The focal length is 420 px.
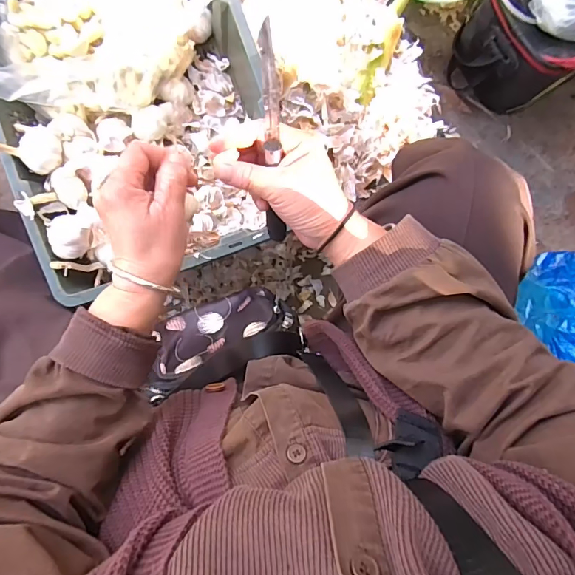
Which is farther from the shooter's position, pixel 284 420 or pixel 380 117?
pixel 380 117

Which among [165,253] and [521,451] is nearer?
[521,451]

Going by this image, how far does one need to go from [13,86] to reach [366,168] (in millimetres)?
498

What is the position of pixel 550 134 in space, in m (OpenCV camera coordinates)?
(0.517, -0.301, 0.827)

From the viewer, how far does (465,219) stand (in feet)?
1.151

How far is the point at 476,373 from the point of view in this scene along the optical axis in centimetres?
29.9

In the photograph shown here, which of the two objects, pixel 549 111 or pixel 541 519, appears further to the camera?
pixel 549 111

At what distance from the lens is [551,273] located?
63.3 centimetres

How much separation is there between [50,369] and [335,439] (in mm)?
211

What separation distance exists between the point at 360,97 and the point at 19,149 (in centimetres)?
48.8

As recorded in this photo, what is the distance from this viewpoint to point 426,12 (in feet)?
2.695

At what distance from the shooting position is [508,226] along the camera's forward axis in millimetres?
354

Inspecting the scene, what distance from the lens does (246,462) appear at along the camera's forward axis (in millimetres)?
291

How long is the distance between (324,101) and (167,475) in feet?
1.811

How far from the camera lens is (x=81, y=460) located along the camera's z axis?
289 millimetres

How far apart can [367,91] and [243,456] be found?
0.584m

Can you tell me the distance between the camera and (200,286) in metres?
0.810

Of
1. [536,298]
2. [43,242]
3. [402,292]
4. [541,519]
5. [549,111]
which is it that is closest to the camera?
[541,519]

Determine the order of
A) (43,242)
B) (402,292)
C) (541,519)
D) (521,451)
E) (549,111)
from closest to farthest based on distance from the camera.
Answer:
(541,519) → (521,451) → (402,292) → (43,242) → (549,111)

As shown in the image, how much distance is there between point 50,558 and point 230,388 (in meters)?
0.186

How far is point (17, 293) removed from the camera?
22.62 inches

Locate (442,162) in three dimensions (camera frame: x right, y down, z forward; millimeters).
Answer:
(136, -109, 371)

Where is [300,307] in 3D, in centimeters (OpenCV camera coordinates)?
(2.6, 3.9, 82.2)
